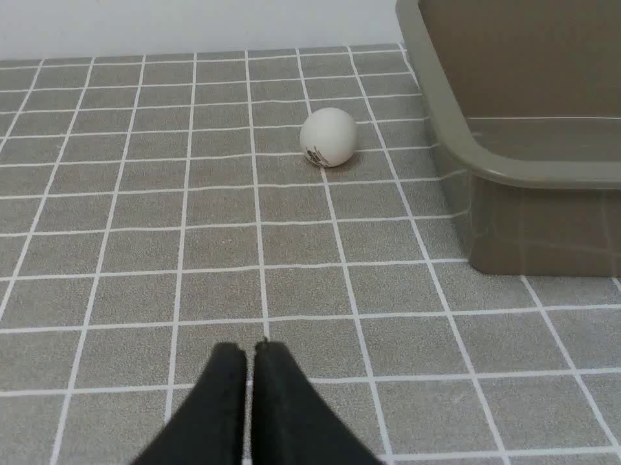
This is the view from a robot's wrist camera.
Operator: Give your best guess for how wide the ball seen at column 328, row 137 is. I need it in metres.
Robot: about 0.040 m
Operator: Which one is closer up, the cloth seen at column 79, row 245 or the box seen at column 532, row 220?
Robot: the box
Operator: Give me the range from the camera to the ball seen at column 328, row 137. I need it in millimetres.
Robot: about 398 mm
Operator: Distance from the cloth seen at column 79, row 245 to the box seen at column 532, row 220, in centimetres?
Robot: about 24.6 cm
